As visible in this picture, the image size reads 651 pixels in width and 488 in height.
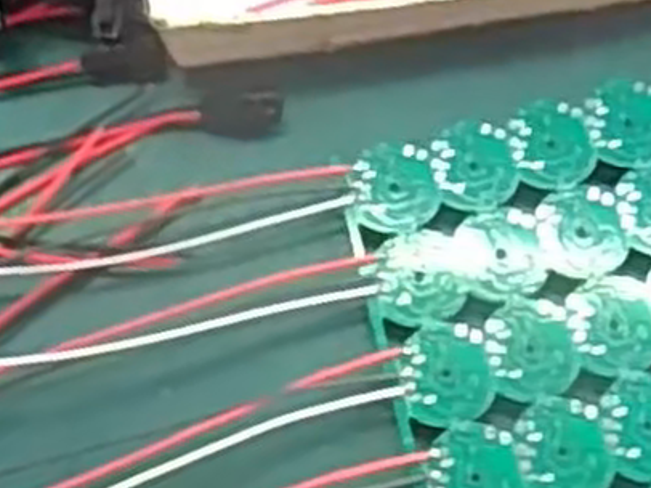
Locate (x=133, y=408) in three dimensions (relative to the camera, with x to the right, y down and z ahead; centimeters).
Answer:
(-4.2, 3.6, 28.3)

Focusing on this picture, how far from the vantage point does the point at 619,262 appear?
0.867 feet

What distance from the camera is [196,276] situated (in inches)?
11.32

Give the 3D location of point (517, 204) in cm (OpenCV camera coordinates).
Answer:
(4.3, -0.9, 27.2)

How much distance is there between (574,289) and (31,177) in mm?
128

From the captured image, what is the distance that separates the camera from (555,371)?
0.848ft

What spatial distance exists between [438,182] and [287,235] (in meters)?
0.037

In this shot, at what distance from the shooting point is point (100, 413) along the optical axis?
0.930ft

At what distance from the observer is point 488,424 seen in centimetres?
25.7

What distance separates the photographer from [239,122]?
29.3 cm

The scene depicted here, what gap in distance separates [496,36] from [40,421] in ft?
0.446

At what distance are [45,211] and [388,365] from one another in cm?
8.9

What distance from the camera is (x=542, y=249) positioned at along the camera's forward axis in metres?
0.268

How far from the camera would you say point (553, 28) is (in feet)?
0.958

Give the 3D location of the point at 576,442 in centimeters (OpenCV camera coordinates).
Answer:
(5.1, 4.1, 25.3)

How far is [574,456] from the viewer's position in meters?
0.252
